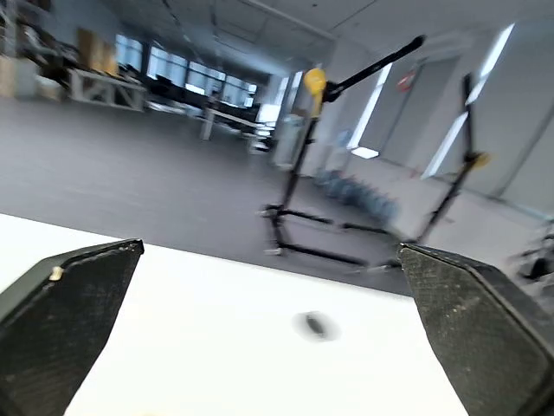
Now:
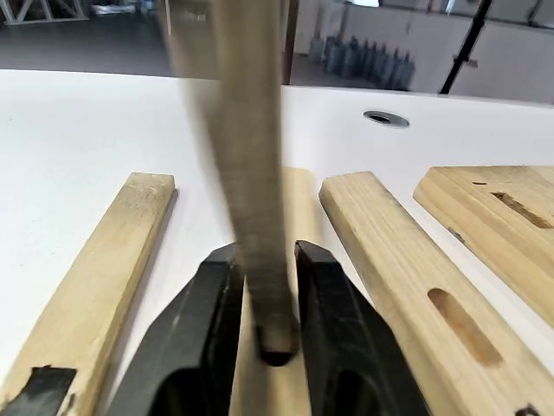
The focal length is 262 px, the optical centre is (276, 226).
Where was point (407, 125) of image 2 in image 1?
[335, 336]
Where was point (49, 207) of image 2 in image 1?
out of view
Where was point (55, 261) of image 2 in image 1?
out of view
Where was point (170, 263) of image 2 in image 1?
out of view
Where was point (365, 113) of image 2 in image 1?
[306, 314]
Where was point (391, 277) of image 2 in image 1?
out of view
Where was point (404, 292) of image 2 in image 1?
out of view
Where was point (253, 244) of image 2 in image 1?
out of view
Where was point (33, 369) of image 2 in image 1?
out of view
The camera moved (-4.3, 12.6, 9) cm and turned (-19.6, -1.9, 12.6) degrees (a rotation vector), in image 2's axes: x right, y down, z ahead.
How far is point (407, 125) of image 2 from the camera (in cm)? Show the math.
Match in image 1: (335, 336)
Lens distortion: small
Corrected for the turn = (335, 336) rotated by (19.6, 1.9, -12.6) degrees = (352, 227)
Disparity in y = 227 − 125 = 102 px
Pixels from centre = 227 − 226 = 1 px
Depth = (focal length × move down − pixels from centre × move ahead) ÷ disparity = (262 × 12.6 − 1 × 9) ÷ 102 = (3301.2 − 9) ÷ 102 = 3292.2 ÷ 102 = 32.3 cm
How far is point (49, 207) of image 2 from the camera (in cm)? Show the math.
Match in image 1: out of view, so can't triangulate
Depth by eye ≈ 14.5 cm
